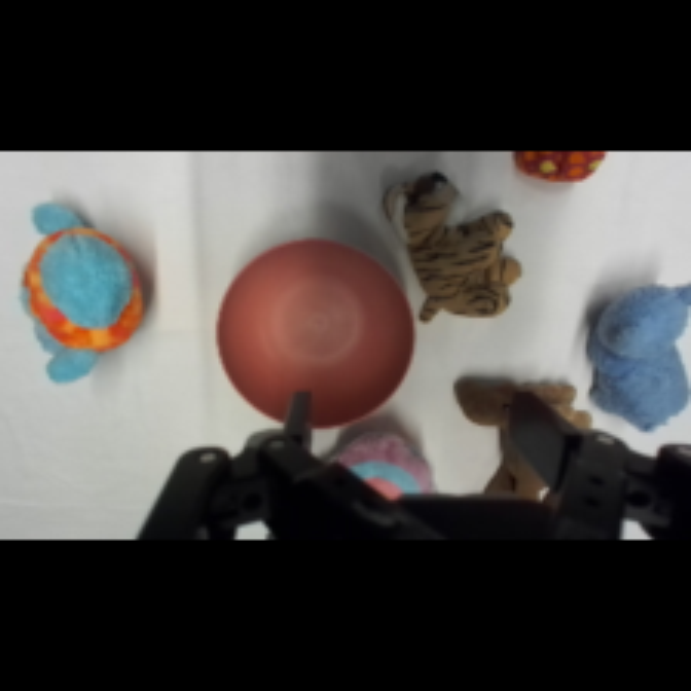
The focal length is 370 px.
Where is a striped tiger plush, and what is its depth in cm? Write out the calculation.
Location: (461, 269)
Opposite edges: (412, 261), (511, 229)
Size in the image = √((511 - 412)² + (261 - 229)²) = 104 px
Physical size ≈ 8.9 cm
Depth = focal length · physical size / size in the image = 370 · 8.9 / 104 = 31.7 cm
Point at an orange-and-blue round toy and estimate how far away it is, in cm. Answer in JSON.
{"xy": [81, 288], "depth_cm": 28.6}
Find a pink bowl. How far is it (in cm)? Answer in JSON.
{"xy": [322, 319], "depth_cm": 38.6}
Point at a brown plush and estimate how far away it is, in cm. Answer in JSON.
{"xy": [482, 405], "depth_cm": 38.7}
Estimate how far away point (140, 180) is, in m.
0.346
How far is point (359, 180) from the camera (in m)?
0.348
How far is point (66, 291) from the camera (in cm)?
28.6
